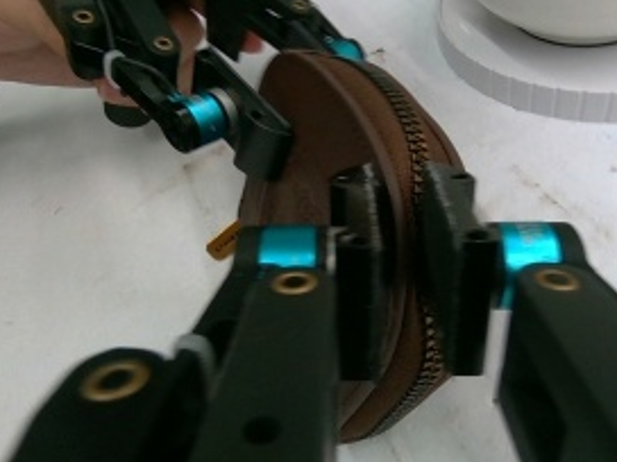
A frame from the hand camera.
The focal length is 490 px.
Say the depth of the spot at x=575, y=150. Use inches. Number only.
7.3
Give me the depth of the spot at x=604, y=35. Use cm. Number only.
18.5
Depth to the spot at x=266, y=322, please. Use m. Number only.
0.066
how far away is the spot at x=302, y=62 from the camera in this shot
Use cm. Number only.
14.1
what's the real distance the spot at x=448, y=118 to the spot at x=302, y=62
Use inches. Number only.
4.0
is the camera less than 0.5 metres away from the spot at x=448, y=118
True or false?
true
